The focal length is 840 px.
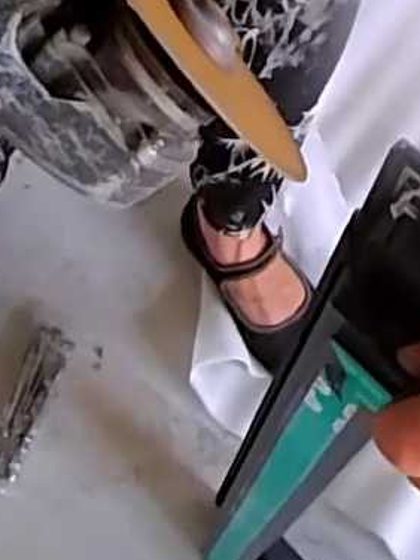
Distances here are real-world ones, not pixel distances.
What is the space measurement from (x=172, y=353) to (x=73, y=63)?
69.7 cm

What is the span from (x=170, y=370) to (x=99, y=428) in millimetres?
102

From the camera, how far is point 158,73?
242mm

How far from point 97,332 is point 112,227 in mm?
133

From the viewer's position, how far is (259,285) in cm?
88.5

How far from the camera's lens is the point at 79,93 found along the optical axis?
0.239 m

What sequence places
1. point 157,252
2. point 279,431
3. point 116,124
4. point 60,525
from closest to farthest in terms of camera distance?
point 116,124
point 279,431
point 60,525
point 157,252

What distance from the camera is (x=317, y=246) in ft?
3.166

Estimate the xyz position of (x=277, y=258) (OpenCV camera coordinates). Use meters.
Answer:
(0.071, -0.023, 0.903)

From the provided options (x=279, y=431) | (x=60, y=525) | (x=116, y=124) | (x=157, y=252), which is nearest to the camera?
(x=116, y=124)

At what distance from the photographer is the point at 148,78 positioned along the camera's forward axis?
0.242 m

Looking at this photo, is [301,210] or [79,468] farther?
[301,210]

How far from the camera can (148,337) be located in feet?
3.041

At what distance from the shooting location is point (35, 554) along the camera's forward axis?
2.619 feet

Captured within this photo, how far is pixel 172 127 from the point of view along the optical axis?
0.247 metres

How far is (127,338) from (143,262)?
3.69 inches

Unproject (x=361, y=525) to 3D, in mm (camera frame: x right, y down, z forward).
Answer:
(143, 234, 814)

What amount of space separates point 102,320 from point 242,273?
0.171m

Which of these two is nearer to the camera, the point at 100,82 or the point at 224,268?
the point at 100,82

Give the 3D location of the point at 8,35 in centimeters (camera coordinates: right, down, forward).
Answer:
(-5.6, -6.8, 23.2)

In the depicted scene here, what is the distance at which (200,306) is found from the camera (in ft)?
3.052

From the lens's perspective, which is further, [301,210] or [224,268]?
[301,210]

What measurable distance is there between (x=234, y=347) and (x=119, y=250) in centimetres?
18.6
